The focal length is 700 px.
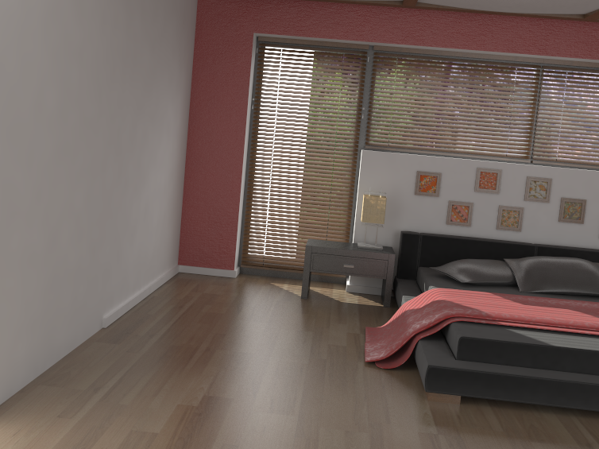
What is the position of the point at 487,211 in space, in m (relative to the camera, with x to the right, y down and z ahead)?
(1.55, -0.11, 5.84)

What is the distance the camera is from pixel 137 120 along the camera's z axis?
15.0ft

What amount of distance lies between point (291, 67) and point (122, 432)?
3.95 metres

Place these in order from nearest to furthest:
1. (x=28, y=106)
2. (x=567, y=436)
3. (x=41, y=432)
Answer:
(x=41, y=432) → (x=28, y=106) → (x=567, y=436)

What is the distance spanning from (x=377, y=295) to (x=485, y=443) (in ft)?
9.46

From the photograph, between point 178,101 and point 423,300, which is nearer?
point 423,300

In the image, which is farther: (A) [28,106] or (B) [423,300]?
(B) [423,300]

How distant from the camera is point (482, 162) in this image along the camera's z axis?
19.0 feet

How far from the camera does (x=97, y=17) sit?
12.0ft

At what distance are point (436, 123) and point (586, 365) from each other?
2.93 m

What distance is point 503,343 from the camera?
3.64 metres

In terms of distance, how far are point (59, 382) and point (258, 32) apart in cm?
357

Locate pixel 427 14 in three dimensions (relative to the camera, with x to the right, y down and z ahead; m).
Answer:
(1.06, -1.73, 5.78)

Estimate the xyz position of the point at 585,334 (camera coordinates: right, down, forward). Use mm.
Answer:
(1574, 608, 3922)

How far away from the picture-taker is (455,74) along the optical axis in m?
6.05

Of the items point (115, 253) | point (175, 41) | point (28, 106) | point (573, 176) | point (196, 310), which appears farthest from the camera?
point (573, 176)

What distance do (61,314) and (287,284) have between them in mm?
2677

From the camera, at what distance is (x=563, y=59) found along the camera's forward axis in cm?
586

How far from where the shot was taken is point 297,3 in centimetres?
584

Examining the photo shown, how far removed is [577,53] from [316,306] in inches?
117

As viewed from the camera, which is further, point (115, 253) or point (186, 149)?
point (186, 149)

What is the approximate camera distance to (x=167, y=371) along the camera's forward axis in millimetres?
3632

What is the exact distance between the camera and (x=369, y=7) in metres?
5.81
